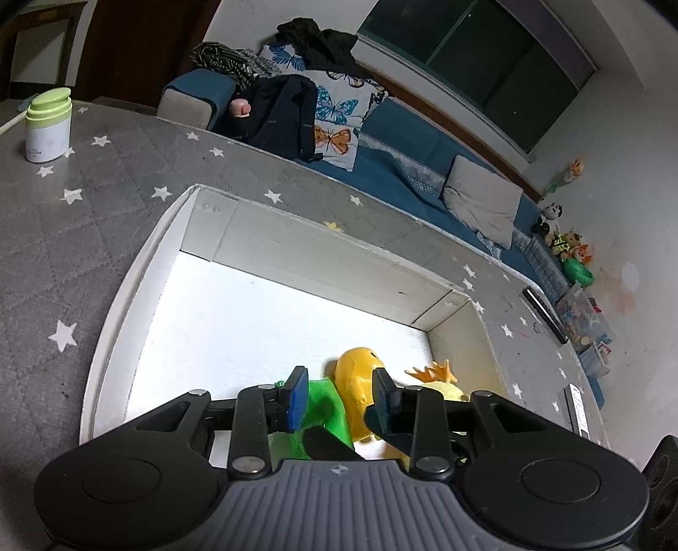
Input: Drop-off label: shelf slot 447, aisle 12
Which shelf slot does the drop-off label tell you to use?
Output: The label says shelf slot 447.
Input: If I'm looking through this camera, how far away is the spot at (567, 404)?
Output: 0.443 m
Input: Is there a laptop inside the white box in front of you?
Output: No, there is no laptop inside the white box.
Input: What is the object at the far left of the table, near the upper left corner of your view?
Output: It is a small white container with a light green lid.
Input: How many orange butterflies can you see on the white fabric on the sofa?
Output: There is one orange butterfly.
